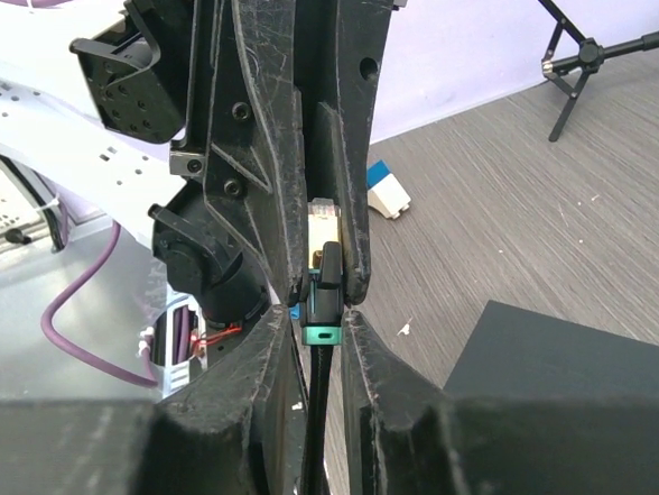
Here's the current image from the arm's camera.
**Question:** camera to point (350, 225) distance pls
Answer in a sentence.
**Answer:** Its depth is about 14.7 centimetres.

**Question:** Find the depth of point (599, 33). Tell me briefly.
**Answer:** Roughly 71.4 centimetres from the viewpoint.

**Question:** What's the camera's distance to point (386, 320)? Answer in a sentence.
**Answer:** I'd say 44.8 centimetres.

**Question:** Checking: how far is point (339, 238) from my camera right now? Tell me briefly.
**Answer:** Estimated at 14.7 centimetres.

**Question:** Measure how much further back point (437, 161) is relative to point (173, 186). Answer in a sentence.
**Answer:** My estimate is 20.2 centimetres.

